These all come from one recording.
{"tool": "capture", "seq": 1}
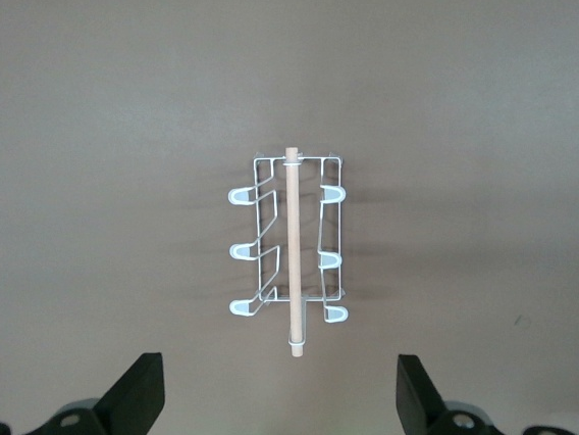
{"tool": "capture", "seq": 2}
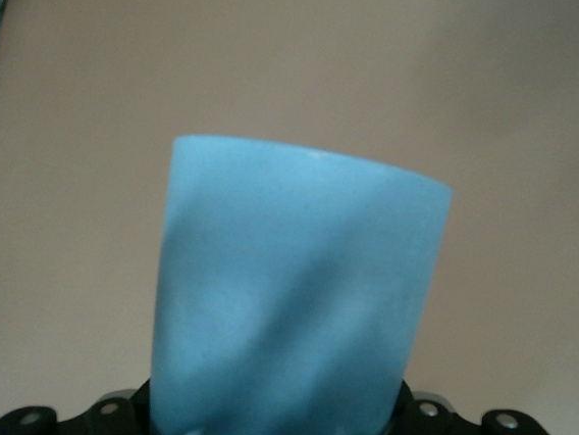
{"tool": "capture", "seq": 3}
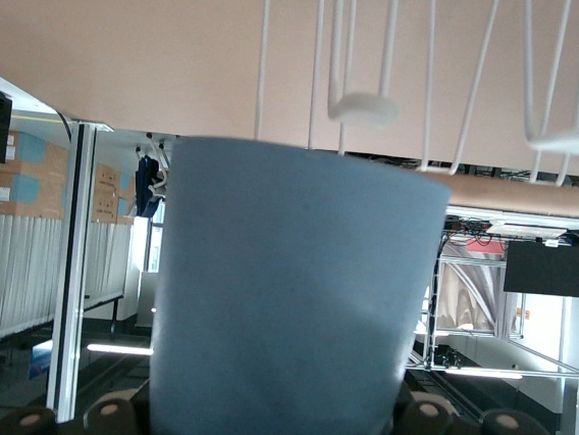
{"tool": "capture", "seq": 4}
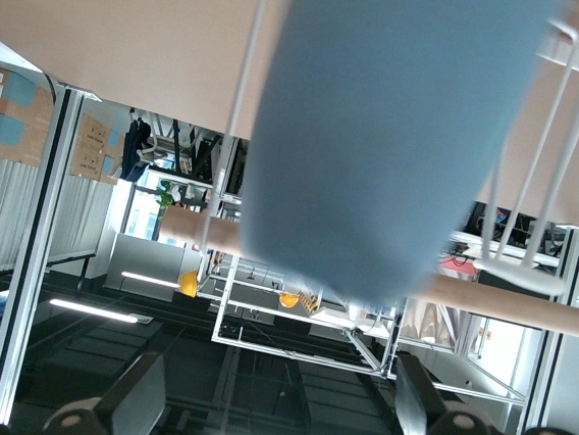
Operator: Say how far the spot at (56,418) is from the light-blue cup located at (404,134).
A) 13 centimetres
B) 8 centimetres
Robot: A
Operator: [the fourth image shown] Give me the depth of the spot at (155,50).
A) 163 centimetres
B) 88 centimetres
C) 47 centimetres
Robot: C
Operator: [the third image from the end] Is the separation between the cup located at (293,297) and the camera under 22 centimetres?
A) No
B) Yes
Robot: B
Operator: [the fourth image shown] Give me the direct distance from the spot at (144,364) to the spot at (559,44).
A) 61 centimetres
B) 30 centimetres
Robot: B
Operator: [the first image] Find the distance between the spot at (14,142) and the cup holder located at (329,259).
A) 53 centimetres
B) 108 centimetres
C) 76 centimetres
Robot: A
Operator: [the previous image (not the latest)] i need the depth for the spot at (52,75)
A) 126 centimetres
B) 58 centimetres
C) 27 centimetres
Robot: B
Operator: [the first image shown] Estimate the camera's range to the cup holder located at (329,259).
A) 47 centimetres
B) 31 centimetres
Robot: A
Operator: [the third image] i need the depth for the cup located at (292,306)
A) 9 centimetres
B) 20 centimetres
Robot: A
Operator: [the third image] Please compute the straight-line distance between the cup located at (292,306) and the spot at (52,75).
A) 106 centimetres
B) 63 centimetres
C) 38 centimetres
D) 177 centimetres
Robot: B
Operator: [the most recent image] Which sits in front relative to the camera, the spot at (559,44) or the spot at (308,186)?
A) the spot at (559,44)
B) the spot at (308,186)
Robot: B
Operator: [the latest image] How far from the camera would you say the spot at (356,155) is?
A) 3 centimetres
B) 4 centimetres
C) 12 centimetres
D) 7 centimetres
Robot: C
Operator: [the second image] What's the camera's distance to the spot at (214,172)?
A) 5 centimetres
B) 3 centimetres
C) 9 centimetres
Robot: C
